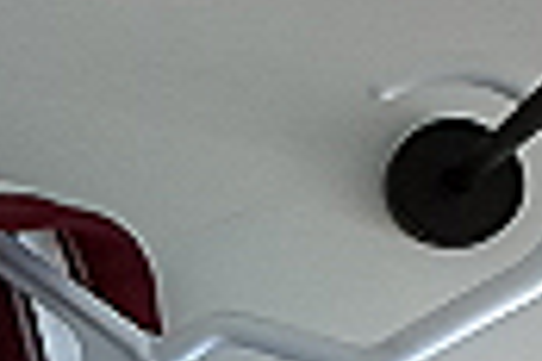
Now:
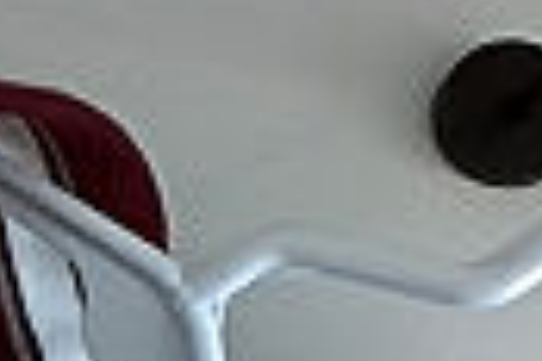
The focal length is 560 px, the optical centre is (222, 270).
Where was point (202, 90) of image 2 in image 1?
[187, 155]
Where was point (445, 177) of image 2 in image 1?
[395, 239]
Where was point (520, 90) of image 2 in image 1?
[458, 167]
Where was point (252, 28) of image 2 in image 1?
[232, 101]
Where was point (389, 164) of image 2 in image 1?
[345, 225]
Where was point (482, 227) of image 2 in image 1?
[424, 281]
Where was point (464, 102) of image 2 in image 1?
[412, 173]
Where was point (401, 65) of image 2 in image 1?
[360, 137]
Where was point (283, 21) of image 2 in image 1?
[259, 96]
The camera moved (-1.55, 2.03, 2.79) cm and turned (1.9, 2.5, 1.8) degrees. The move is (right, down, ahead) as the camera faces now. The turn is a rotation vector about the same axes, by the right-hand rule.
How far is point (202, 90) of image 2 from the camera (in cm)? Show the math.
In image 1: (187, 155)
Lens distortion: small
With the camera's turn undone = (187, 155) rotated by (-1.9, -2.5, -1.8) degrees = (159, 175)
Shift in y = 175 − 90 = 85 px
Pixels from centre = 175 − 270 = -95 px
Depth = (focal length × move down − pixels from centre × move ahead) ÷ shift = (560 × 2.03 − (-95) × 2.79) ÷ 85 = (1136.8 − (-265.05)) ÷ 85 = 1401.85 ÷ 85 = 16.5 cm
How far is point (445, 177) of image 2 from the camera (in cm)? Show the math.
In image 1: (395, 239)
Lens distortion: small
With the camera's turn undone = (395, 239) rotated by (-1.9, -2.5, -1.8) degrees = (368, 253)
Shift in x = 368 − 445 = -77 px
Pixels from centre = 368 − 222 = 146 px
Depth = (focal length × move right − pixels from centre × move ahead) ÷ shift = (560 × (-1.55) − 146 × 2.79) ÷ (-77) = (-868 − 407.34) ÷ (-77) = -1275.34 ÷ (-77) = 16.6 cm
